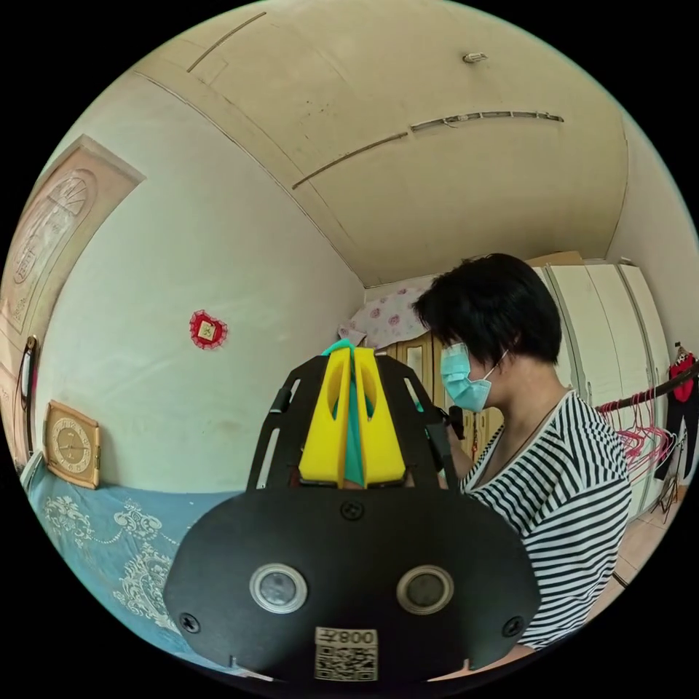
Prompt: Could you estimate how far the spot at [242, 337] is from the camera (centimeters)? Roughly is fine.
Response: Approx. 202 centimeters

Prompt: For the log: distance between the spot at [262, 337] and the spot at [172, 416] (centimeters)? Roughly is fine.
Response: Approx. 129 centimeters

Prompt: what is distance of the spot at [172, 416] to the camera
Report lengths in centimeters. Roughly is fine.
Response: Approx. 132 centimeters

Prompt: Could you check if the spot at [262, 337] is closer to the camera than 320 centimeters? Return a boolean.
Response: True

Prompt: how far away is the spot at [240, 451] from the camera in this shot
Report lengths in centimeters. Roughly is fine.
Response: Approx. 189 centimeters

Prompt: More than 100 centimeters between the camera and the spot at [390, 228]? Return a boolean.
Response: True

